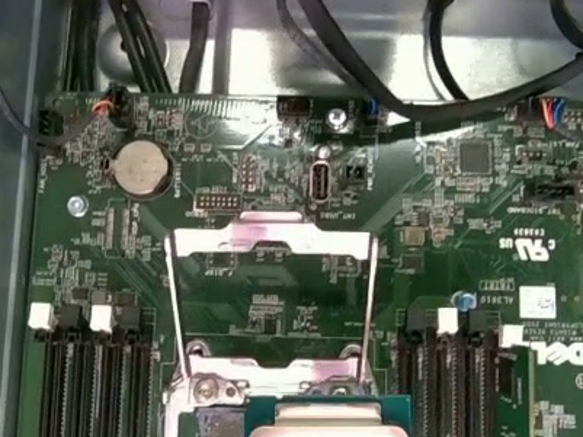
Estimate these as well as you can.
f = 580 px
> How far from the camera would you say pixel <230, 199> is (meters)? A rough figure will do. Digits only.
0.21
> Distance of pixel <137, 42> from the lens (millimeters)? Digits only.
232
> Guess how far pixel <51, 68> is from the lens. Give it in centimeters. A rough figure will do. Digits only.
23
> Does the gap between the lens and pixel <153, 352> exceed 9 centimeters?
yes
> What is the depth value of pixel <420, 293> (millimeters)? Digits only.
207
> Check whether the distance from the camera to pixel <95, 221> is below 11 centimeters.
no
